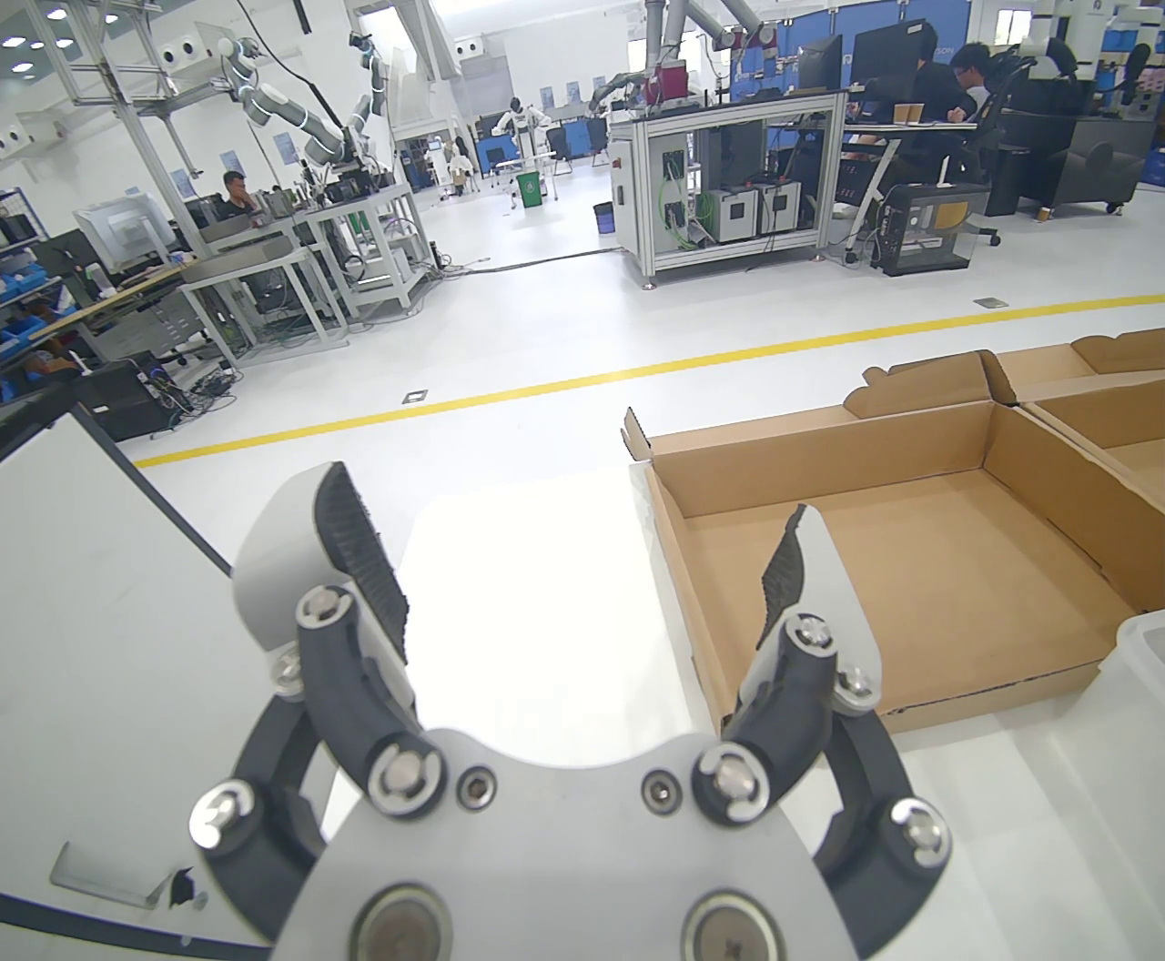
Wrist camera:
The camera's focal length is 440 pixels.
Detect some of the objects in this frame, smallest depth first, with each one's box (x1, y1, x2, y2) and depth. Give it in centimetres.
- open brown cardboard box: [624, 354, 1165, 730], 31.5 cm
- black computer monitor: [851, 19, 926, 102], 213.6 cm
- black computer monitor: [797, 35, 843, 91], 241.2 cm
- metal workbench: [609, 91, 848, 288], 253.2 cm
- black office chair: [957, 59, 1030, 247], 268.9 cm
- black trash bin: [985, 145, 1030, 217], 277.5 cm
- green trash bin: [516, 171, 542, 208], 543.2 cm
- black office chair: [546, 126, 572, 177], 549.7 cm
- black office chair: [587, 117, 610, 167], 554.8 cm

